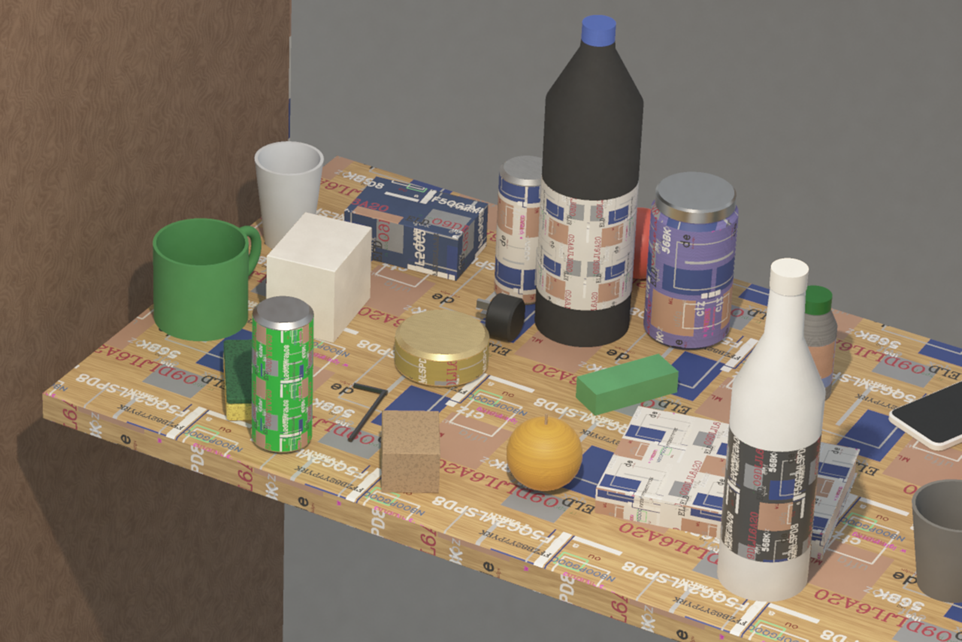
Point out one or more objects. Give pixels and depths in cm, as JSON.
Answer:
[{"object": "cup", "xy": [286, 186], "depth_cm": 366.2}, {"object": "plug", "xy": [503, 316], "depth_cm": 356.7}]

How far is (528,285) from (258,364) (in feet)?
1.156

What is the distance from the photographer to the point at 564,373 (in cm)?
354.6

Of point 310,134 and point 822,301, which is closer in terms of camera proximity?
point 822,301

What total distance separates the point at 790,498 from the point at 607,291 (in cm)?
41.7

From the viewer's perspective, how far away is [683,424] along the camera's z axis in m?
3.434

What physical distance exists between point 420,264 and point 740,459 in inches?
22.78

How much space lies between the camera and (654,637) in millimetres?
4527

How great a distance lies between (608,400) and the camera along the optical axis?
348.7 centimetres

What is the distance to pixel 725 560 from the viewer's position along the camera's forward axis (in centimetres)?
325.9

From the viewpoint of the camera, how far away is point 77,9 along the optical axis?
347.7cm

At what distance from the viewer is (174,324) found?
3.567 m

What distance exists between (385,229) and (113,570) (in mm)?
457

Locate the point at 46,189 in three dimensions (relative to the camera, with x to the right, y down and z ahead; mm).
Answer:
(-390, -118, 3518)

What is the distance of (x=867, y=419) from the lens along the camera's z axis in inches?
137.77

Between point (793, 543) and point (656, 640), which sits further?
point (656, 640)

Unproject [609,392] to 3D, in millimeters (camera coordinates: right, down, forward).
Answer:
(114, 64, 3483)

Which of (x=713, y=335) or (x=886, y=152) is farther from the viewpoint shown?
(x=886, y=152)
